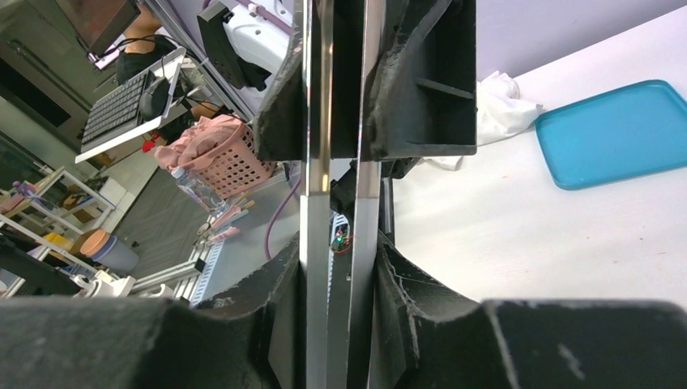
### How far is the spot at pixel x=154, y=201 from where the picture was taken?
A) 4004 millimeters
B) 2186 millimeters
A)

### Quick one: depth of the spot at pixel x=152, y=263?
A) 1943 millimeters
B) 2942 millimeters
B)

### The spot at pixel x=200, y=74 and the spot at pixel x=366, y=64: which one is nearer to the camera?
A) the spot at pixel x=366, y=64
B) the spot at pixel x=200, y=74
A)

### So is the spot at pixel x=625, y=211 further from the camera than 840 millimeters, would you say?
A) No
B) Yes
A)

